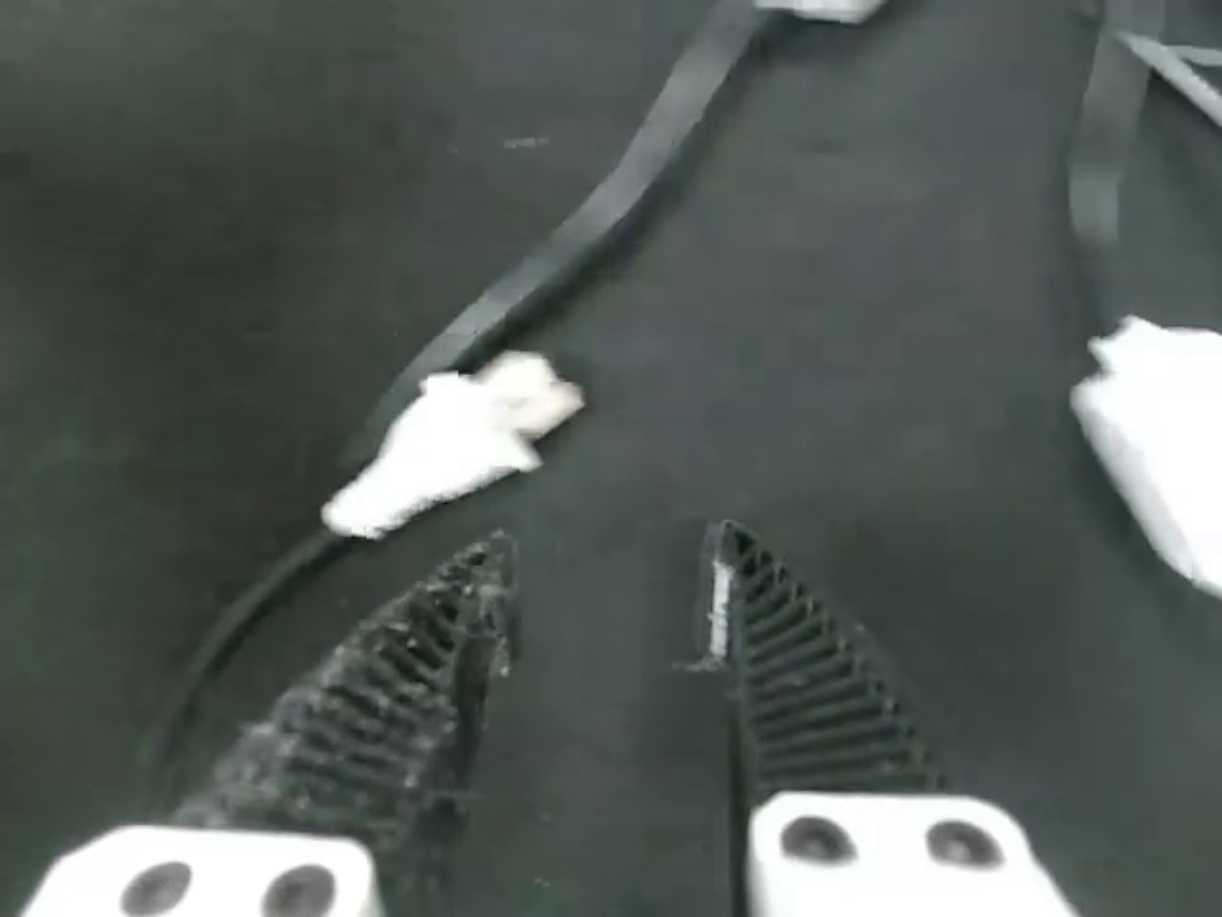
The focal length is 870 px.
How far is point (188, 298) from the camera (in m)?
0.177
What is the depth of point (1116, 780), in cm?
19.6
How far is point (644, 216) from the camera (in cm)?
18.0
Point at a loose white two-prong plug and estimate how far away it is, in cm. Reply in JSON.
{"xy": [447, 444], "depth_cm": 17.4}
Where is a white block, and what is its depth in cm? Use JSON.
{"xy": [1158, 428], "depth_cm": 17.6}
